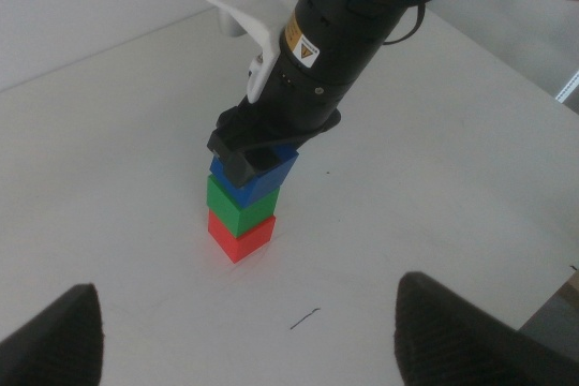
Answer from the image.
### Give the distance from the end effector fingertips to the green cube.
13 in

